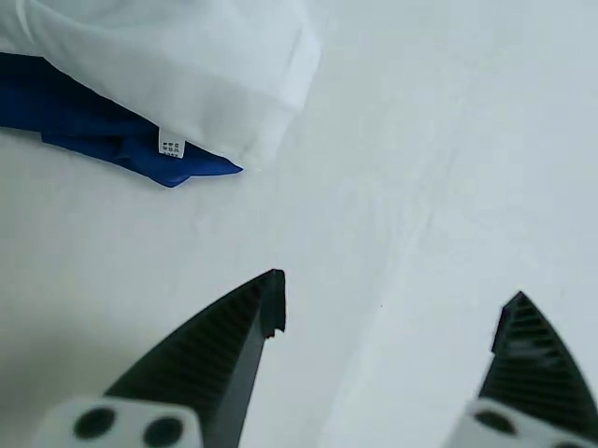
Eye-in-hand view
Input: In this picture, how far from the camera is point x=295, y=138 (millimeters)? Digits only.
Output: 282
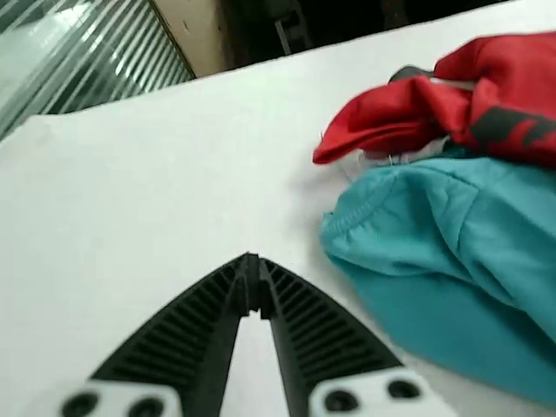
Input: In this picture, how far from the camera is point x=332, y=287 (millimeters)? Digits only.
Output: 262
